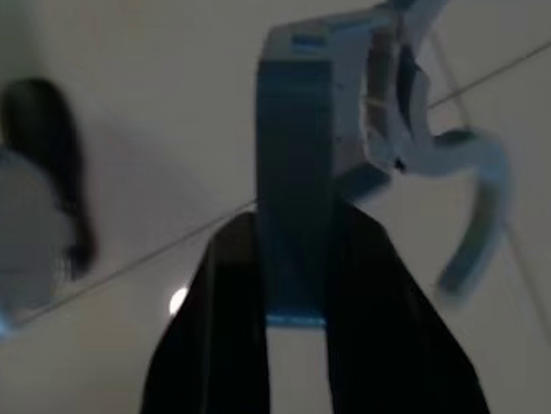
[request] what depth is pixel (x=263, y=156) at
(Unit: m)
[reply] 0.098
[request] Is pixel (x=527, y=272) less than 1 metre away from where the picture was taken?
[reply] yes
